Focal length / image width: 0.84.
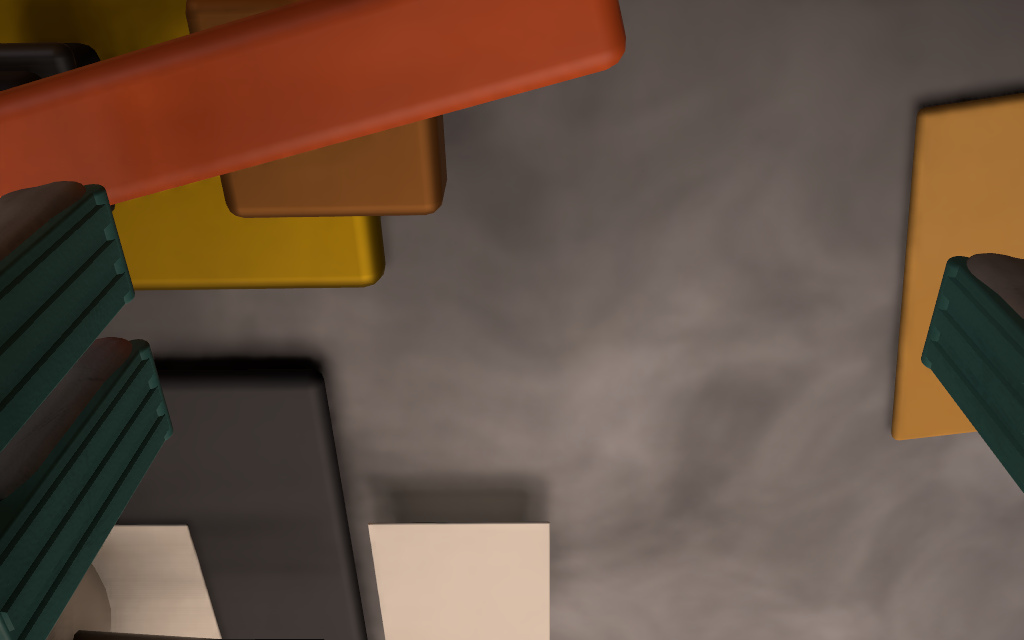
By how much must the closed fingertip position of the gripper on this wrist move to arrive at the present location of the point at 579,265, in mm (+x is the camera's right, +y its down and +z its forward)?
(14, -13, 94)

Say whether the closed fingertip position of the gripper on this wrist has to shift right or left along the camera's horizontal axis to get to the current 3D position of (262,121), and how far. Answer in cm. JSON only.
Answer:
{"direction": "left", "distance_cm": 4.2}

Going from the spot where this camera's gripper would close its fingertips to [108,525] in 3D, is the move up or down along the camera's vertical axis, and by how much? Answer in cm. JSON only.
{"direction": "down", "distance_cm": 3.0}

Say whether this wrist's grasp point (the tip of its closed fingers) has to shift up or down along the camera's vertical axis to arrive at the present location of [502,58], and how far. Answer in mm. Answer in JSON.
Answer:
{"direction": "up", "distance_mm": 38}

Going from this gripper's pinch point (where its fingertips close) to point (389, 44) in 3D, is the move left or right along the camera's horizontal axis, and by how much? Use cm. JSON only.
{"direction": "left", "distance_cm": 2.2}

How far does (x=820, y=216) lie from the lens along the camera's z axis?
21.9 centimetres

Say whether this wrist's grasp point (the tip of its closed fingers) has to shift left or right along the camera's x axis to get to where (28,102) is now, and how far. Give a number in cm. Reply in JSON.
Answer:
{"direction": "left", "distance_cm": 7.9}

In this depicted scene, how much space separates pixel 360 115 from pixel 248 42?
19 mm

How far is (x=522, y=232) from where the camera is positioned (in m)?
0.222

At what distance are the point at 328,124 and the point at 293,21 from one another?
16mm

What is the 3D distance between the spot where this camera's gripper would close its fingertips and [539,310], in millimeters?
102

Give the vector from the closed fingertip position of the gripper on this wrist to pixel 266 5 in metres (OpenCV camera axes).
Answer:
(-0.050, -0.059, 0.033)

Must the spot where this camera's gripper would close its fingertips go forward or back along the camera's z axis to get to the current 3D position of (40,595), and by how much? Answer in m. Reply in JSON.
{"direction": "back", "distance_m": 0.025}

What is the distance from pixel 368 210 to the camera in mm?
188

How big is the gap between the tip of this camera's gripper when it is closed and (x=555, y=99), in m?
0.088

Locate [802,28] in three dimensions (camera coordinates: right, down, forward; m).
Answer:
(0.065, -0.066, 0.195)

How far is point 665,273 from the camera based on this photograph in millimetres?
228

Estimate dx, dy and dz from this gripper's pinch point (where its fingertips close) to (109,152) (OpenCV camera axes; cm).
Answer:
(-6.8, -2.6, 0.6)

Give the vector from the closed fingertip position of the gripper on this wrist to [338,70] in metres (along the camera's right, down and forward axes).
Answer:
(-0.030, -0.037, -0.001)

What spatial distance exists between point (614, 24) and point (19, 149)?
9.6cm
